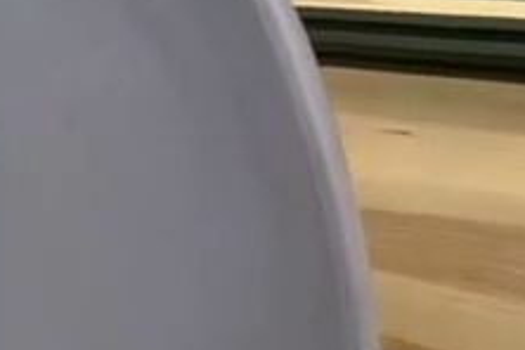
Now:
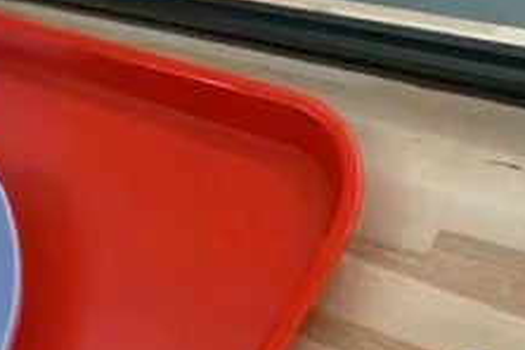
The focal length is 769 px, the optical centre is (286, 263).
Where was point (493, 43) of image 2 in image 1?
[370, 14]
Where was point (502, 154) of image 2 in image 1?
[393, 122]
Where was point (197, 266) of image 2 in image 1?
hidden
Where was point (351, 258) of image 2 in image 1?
hidden
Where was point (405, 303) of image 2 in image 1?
hidden
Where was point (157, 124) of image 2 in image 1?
hidden
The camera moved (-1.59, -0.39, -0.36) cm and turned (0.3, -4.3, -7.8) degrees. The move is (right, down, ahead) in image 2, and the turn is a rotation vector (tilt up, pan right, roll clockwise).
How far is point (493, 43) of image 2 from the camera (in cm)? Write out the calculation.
Match in image 1: (370, 14)
Lens distortion: small
With the camera's turn undone = (370, 14) rotated by (-0.3, 4.3, 7.8) degrees = (462, 33)
Parallax in x = 462 − 493 = -31 px
Pixels from centre = 462 − 286 = 176 px
Depth = (focal length × move right − pixels from centre × move ahead) / parallax = (769 × (-1.59) − 176 × (-0.36)) / (-31) = (-1222.71 − (-63.36)) / (-31) = -1159.35 / (-31) = 37.4 cm
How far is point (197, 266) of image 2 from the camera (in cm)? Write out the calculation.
Match in image 1: hidden, so can't triangulate
Depth by eye ≈ 39.1 cm
